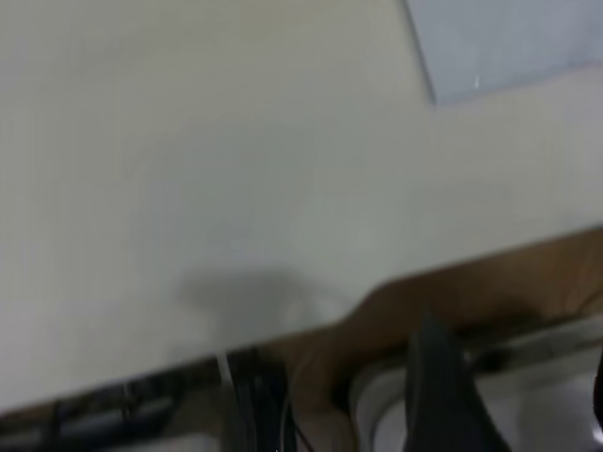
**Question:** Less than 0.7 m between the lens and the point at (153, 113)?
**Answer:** Yes.

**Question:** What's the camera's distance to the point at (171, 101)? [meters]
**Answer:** 0.51 m.

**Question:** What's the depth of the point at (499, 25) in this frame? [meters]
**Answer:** 0.54 m.

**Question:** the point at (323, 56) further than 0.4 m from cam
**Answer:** Yes.

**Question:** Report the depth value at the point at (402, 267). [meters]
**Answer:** 0.52 m.

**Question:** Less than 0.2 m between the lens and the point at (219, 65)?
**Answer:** No.

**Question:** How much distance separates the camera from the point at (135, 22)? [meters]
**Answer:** 0.52 m.

